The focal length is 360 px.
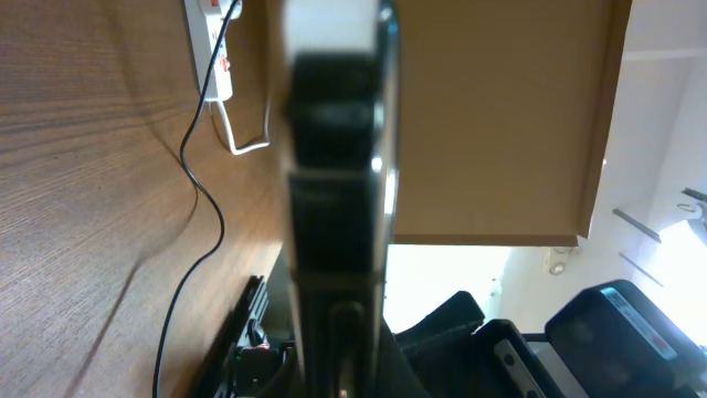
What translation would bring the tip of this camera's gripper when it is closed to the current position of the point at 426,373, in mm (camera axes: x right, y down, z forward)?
(43, 66, 111)

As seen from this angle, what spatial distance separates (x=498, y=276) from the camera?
2789 mm

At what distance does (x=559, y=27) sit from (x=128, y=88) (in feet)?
2.833

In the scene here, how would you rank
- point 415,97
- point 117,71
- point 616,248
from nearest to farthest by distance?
point 117,71, point 415,97, point 616,248

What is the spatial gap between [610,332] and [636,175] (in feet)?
9.182

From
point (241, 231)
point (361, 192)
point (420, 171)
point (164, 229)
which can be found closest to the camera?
point (361, 192)

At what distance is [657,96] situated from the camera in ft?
7.032

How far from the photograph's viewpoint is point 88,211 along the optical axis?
0.282 meters

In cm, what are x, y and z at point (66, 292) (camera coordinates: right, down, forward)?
(-21.0, 6.8, 25.9)

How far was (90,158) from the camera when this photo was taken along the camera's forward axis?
0.934ft

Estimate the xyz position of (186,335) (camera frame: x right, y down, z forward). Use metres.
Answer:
(-0.200, 0.161, 0.423)

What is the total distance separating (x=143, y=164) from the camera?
351 millimetres

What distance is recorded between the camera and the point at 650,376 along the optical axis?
0.137 metres

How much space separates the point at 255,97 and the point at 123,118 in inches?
15.59

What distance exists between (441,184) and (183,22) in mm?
687

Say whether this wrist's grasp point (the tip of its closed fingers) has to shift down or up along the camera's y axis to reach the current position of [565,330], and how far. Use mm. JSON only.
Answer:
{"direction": "down", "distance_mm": 29}

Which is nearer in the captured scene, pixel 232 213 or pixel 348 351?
pixel 348 351

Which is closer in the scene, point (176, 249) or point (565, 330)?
point (565, 330)

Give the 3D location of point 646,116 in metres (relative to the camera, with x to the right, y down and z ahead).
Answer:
(1.806, -0.514, 2.193)

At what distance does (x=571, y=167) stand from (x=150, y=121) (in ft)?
3.048

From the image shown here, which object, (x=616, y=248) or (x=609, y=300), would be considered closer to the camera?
(x=609, y=300)

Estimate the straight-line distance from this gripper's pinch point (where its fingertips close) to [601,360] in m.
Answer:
0.128

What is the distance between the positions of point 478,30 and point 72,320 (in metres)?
0.872

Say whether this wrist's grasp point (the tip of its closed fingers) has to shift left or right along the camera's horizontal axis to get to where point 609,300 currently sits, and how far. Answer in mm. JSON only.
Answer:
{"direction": "right", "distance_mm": 109}

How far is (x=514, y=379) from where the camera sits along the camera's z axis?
0.190 m

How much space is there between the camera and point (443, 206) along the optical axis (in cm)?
96.0

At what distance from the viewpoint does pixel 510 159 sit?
906 mm
